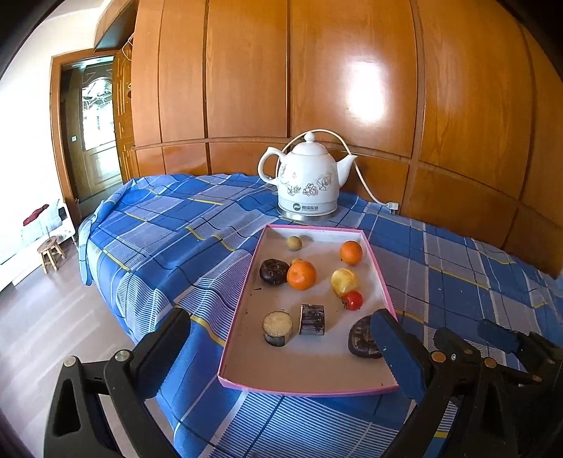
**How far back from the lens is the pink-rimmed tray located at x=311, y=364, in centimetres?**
Estimated at 20.8 centimetres.

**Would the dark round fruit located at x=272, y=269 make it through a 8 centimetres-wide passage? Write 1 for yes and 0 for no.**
1

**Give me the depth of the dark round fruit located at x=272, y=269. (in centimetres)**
Roughly 30.7 centimetres.

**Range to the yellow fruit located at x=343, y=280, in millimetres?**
Somewhere near 288 millimetres.

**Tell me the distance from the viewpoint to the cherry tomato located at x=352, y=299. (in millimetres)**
The depth is 261 millimetres.

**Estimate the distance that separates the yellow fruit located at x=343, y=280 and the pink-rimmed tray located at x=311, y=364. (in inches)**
Straight line: 4.9 inches.

